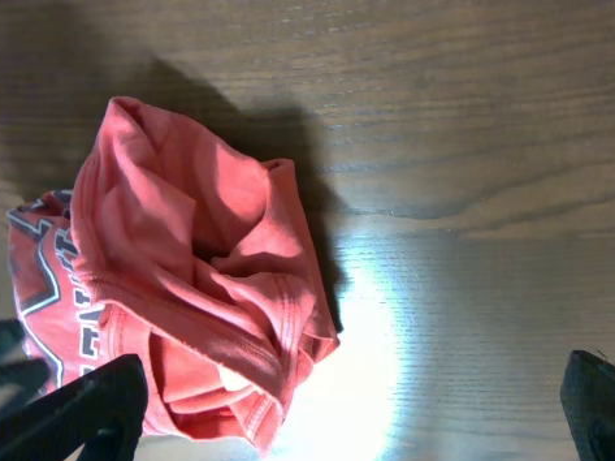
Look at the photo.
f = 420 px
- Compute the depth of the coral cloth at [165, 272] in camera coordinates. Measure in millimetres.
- roughly 237 mm
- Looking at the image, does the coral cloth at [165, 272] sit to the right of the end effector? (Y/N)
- N
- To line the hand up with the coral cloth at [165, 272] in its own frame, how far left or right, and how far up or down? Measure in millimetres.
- left 105 mm, then down 48 mm
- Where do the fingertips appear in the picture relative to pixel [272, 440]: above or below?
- above
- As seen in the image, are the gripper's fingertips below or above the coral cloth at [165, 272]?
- below
